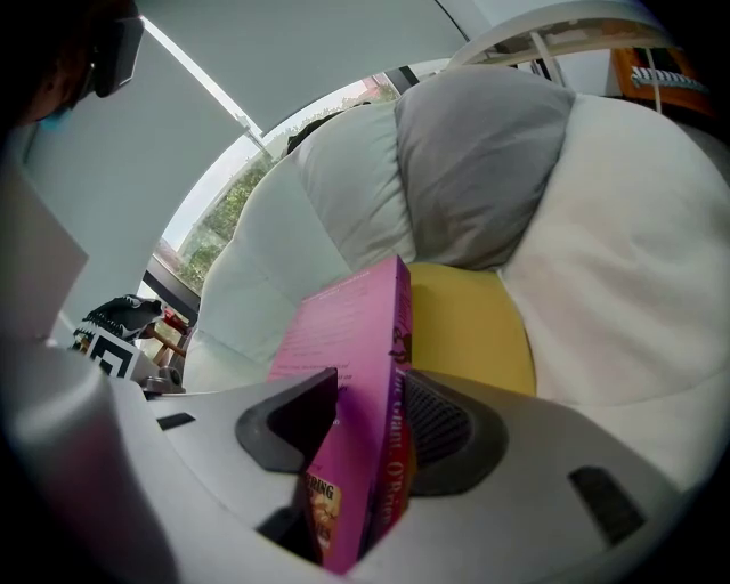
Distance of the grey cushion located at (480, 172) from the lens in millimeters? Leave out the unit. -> 131
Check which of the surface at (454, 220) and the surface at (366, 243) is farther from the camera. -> surface at (366, 243)
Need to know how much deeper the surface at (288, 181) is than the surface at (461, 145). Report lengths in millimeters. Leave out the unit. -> 179
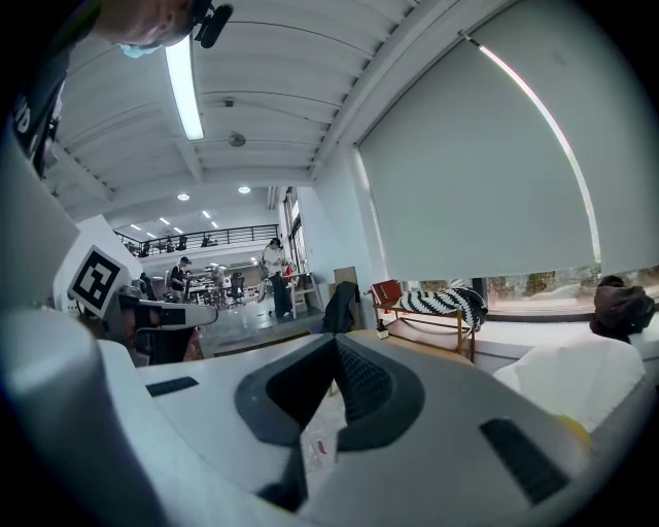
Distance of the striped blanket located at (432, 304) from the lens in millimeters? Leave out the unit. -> 730
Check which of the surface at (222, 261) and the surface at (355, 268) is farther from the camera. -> surface at (222, 261)
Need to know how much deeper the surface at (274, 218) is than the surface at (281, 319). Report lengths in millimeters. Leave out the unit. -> 2307
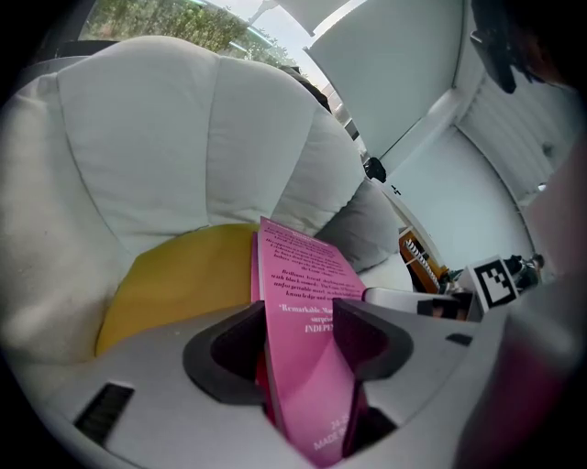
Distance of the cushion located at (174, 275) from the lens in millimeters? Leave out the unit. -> 117
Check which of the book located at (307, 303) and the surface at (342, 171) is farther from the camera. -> surface at (342, 171)
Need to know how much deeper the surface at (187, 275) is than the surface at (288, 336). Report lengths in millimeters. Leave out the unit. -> 47
